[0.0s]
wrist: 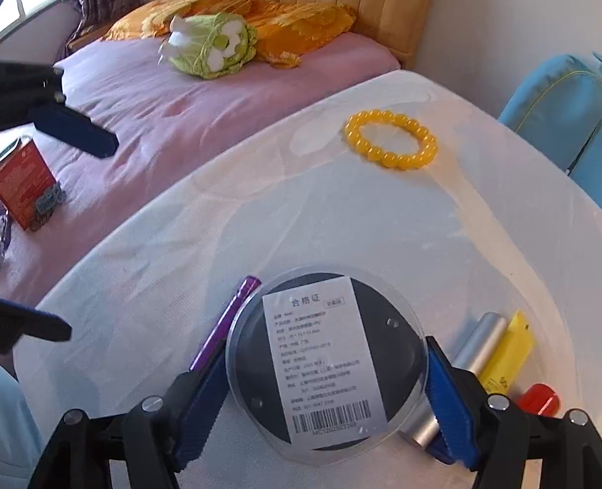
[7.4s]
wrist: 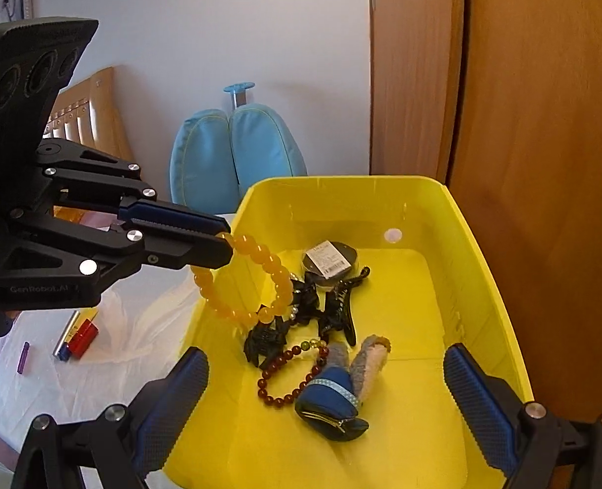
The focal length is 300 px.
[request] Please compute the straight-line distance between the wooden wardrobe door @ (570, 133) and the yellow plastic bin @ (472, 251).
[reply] 15.0 cm
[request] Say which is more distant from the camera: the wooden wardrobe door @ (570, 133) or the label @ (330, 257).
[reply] The label
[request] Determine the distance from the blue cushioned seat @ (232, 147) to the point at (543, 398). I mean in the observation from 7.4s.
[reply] 93.1 cm
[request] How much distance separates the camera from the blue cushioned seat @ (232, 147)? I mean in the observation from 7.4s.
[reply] 87.6 cm
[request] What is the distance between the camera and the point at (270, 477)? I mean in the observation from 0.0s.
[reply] 10.9 cm
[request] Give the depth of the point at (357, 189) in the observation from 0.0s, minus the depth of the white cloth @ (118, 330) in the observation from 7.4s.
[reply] -15.4 cm
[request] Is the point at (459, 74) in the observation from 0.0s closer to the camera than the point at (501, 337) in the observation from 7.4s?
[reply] No
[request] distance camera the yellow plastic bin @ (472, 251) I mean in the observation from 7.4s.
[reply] 23.6 cm
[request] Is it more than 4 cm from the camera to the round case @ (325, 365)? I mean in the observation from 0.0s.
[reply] Yes
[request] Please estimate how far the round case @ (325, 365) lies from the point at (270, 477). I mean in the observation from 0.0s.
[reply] 7.1 cm
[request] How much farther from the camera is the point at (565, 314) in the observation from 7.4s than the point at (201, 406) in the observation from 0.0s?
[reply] 11.0 cm
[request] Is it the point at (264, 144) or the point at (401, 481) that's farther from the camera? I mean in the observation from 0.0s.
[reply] The point at (264, 144)
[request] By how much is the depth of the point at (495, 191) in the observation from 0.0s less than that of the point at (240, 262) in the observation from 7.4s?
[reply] 10.1 cm
